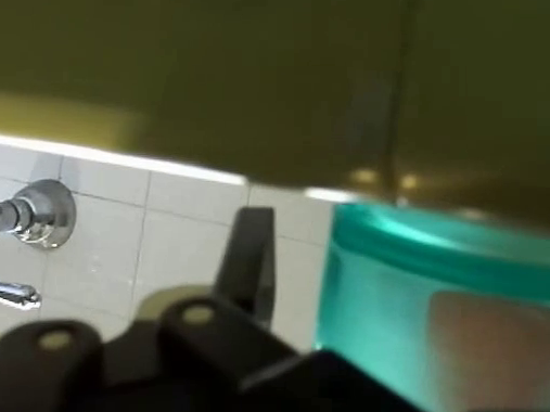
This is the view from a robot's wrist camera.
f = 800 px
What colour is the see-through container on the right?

The container is turquoise.

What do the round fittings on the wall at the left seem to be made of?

shiny metal, likely chrome

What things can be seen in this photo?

tiled wall, chrome fittings, turquoise container, olive-yellow surface, black gripper

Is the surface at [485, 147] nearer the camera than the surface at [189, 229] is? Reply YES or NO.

YES

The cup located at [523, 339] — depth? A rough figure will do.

14 cm

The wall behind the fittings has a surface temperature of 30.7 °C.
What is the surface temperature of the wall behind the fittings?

30.7 °C

